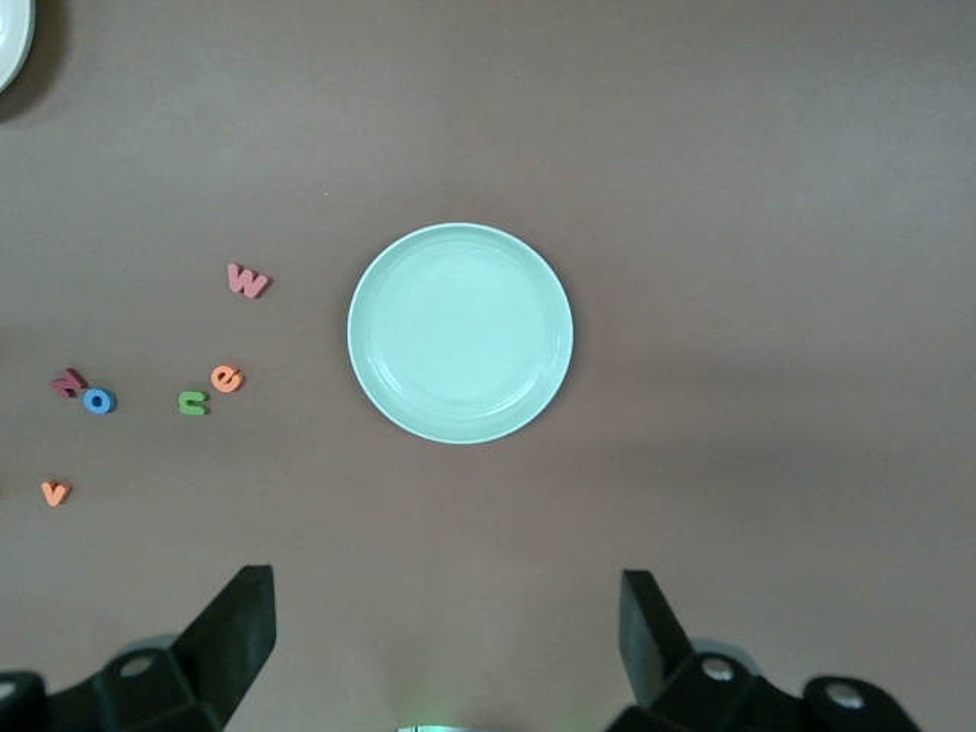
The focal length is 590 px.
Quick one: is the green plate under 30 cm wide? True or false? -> True.
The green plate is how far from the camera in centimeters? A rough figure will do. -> Approximately 54 cm.
